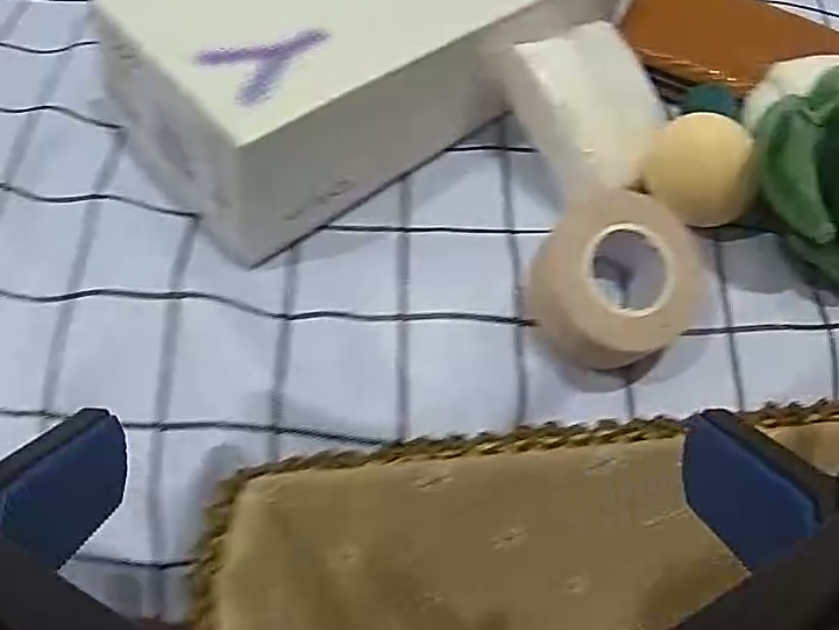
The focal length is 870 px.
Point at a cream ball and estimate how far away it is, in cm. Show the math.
Pixel: (698, 170)
Edges: (658, 132), (750, 203)
Size in pixels = sqrt((750 - 658)^2 + (203 - 132)^2) = 116 px
Real size: about 3.7 cm
Distance from the camera = focal length * real size / size in pixels = 870 * 3.7 / 116 = 27.8 cm
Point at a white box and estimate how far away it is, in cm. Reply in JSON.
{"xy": [355, 37], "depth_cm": 25.3}
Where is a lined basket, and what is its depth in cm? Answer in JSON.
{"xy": [519, 552], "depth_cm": 22.6}
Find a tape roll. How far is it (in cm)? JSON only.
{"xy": [619, 277], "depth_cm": 24.9}
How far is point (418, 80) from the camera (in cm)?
25.8
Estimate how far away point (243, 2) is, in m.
0.258
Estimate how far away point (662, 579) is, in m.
0.236
